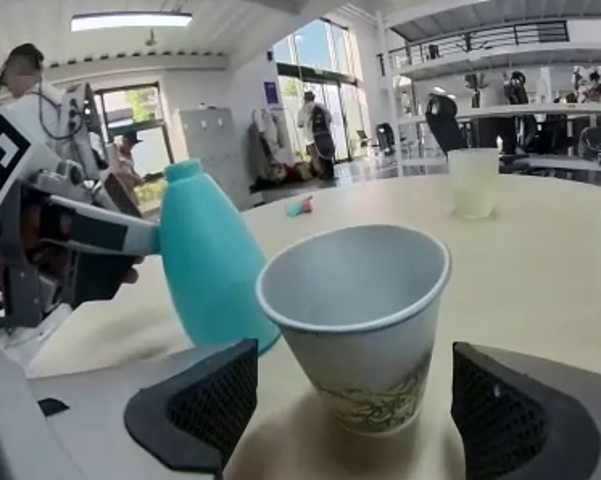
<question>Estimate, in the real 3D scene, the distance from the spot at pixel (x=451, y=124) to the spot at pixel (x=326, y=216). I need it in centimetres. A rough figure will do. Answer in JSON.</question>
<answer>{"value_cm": 136}</answer>
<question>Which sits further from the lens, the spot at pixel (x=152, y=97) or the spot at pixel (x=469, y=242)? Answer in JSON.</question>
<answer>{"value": "spot at pixel (x=152, y=97)"}</answer>
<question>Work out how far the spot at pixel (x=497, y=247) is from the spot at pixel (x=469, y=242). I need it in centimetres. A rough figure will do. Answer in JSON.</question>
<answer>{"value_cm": 3}</answer>
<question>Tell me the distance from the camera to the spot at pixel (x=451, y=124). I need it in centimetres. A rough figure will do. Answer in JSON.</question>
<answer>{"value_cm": 125}</answer>
